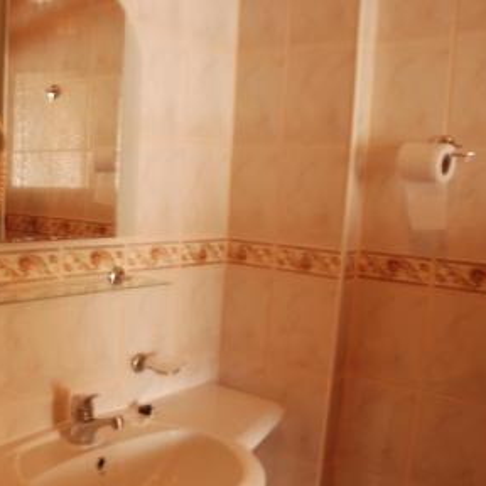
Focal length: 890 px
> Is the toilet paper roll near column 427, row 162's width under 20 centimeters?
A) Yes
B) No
A
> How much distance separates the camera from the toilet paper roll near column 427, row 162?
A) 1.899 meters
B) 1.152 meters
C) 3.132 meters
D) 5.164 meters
A
